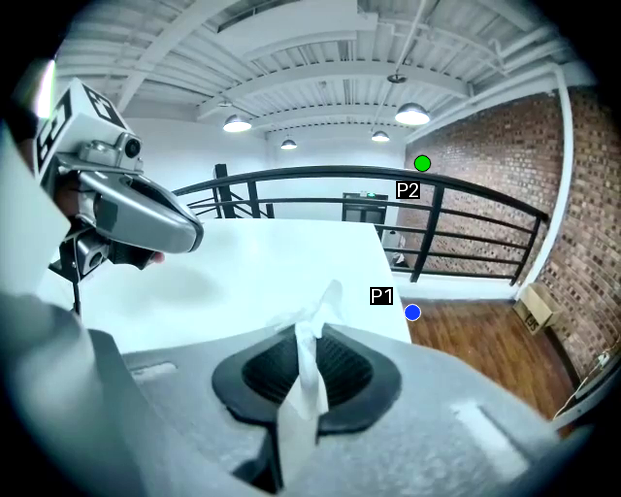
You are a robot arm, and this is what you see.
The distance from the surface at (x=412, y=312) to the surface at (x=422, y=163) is 4.88 m.
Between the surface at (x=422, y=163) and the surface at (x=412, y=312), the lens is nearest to the surface at (x=412, y=312).
